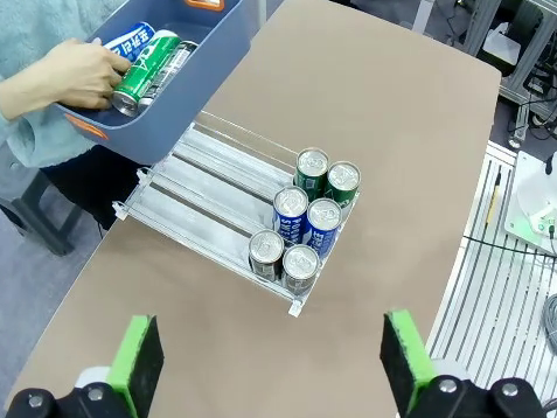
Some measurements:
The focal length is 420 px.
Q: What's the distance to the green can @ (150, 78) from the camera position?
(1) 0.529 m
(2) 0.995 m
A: (1)
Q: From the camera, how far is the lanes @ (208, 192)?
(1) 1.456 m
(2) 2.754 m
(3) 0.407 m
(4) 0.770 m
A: (4)
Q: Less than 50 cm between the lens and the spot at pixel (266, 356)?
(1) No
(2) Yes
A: (1)
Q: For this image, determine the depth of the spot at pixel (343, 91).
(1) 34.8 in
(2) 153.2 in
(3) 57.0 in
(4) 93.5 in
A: (1)
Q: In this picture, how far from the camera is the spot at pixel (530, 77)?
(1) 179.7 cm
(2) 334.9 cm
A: (1)
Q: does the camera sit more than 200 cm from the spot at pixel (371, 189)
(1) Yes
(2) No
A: (2)
